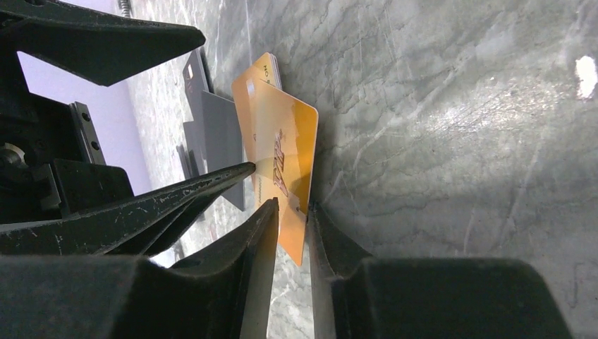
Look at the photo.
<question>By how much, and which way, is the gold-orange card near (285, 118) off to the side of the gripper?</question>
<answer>Left by 0.3 cm.</answer>
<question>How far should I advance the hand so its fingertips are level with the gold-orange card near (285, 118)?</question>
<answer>2.8 cm.</answer>
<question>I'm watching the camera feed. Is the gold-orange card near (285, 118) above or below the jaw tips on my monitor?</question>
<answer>Above.</answer>
